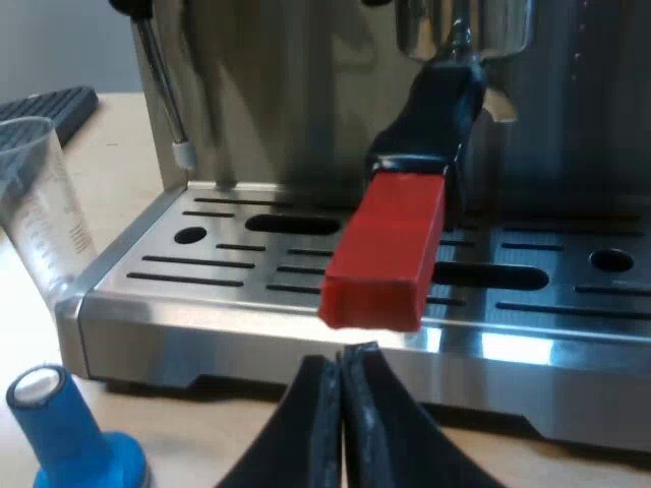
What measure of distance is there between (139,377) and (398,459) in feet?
0.872

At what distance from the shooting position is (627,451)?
0.273m

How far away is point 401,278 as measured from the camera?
0.440 ft

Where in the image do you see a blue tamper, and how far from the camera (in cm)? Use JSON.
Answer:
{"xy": [61, 432], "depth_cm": 25.2}

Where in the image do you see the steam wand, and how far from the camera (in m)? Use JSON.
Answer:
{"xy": [163, 81], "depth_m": 0.360}

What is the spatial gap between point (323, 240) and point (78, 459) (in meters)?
0.157

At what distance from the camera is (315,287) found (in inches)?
11.95

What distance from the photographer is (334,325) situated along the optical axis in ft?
0.467

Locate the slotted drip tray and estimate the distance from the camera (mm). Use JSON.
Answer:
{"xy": [244, 306], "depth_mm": 298}

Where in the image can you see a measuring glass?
[40, 223]

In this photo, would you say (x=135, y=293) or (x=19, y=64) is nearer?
(x=135, y=293)

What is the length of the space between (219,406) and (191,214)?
0.120 m

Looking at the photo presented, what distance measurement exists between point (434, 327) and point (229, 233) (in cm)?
14.0

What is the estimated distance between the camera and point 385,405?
3.65 inches

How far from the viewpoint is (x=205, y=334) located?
0.296 metres

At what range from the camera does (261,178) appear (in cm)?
39.1

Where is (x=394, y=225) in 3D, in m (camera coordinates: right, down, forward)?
(0.014, -0.007, 0.150)

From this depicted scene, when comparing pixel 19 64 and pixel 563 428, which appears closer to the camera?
pixel 563 428

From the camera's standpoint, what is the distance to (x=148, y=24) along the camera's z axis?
34.1 cm

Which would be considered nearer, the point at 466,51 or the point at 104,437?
the point at 466,51

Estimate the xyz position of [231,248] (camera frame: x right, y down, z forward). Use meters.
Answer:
(-0.057, -0.004, 0.341)
